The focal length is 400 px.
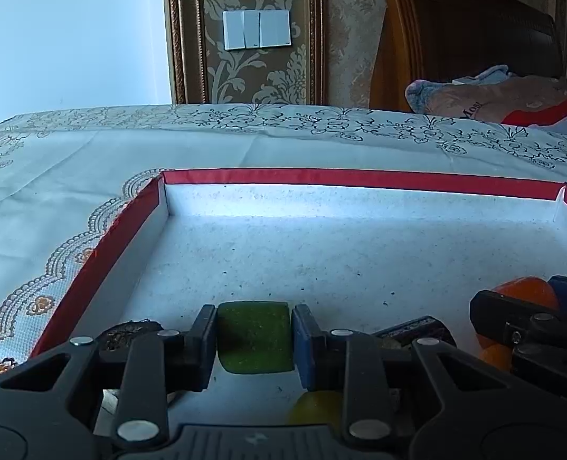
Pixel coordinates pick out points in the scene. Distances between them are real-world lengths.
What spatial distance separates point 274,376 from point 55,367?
10.4 centimetres

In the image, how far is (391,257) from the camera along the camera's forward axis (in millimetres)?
238

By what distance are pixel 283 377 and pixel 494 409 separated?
11.5cm

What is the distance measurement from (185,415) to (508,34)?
1.874 m

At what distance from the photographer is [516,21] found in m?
1.439

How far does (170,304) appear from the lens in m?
0.204

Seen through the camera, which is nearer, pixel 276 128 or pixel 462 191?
pixel 462 191

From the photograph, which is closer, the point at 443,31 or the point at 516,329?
the point at 516,329

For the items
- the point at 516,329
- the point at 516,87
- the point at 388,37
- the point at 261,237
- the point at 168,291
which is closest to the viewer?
the point at 516,329

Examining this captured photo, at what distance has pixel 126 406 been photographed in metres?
0.064

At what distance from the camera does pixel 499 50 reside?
134.9 cm

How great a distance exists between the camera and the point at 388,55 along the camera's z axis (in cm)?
105.5

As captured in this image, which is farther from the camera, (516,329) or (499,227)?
(499,227)

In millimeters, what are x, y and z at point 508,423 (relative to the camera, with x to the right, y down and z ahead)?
(42, 35, 58)

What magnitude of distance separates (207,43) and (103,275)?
72.1 cm

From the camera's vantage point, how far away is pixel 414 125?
0.485 metres

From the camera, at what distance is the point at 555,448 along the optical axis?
0.161 ft

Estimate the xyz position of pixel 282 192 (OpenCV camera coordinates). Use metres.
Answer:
(-0.001, -0.025, 0.268)

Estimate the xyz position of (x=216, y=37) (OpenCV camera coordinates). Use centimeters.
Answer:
(-14.1, -41.6, 77.5)

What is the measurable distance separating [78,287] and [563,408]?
0.189 meters

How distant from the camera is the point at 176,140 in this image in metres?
0.417

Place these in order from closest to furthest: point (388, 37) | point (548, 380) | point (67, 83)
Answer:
point (548, 380), point (67, 83), point (388, 37)

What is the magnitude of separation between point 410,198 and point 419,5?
103.8 centimetres
